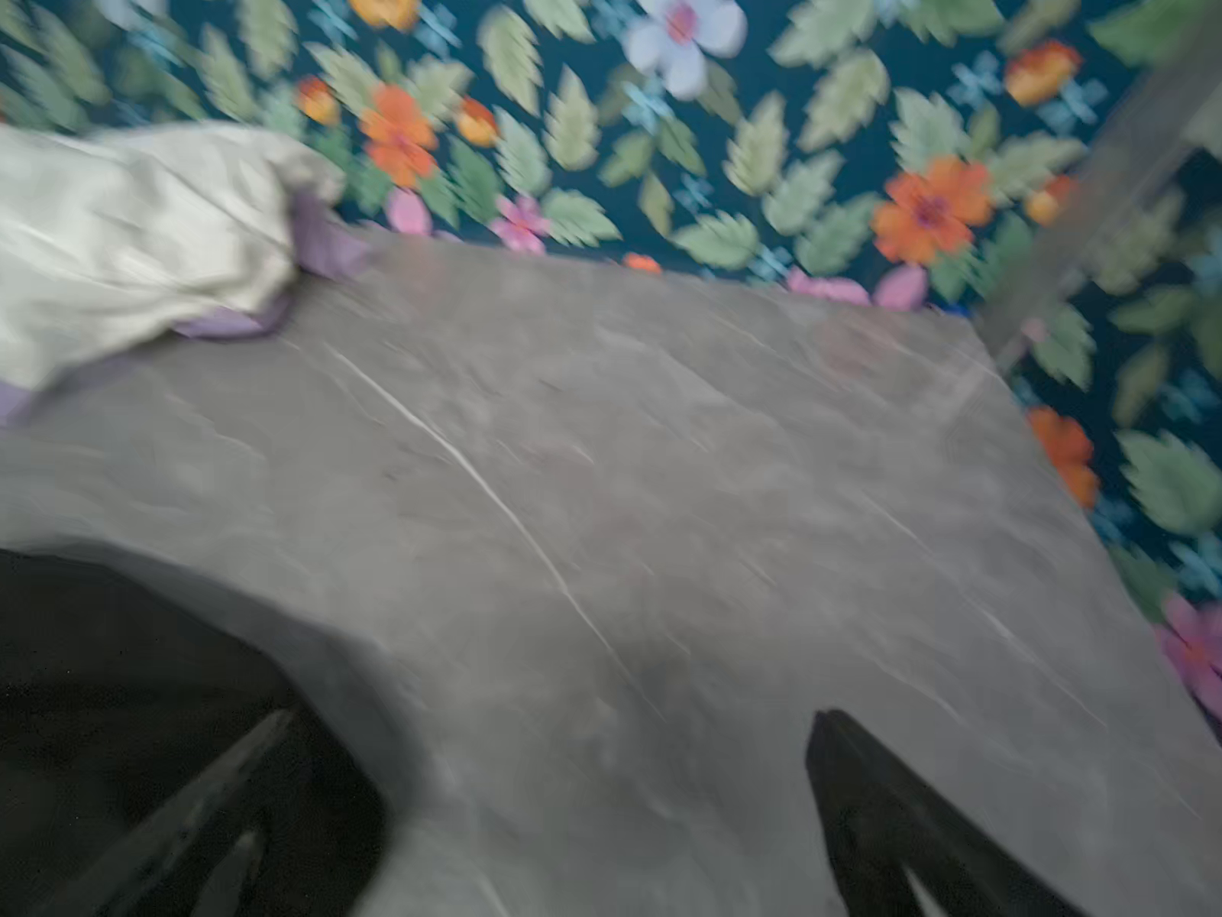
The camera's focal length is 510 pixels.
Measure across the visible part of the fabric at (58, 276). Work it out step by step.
Actual span: about 16.8 cm
Opposite edges: (54, 379), (65, 139)
Apparent span = sqrt((65 - 54)^2 + (379 - 139)^2) = 240 px
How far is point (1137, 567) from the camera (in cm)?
33.7
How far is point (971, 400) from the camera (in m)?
0.388
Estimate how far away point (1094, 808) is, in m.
0.220
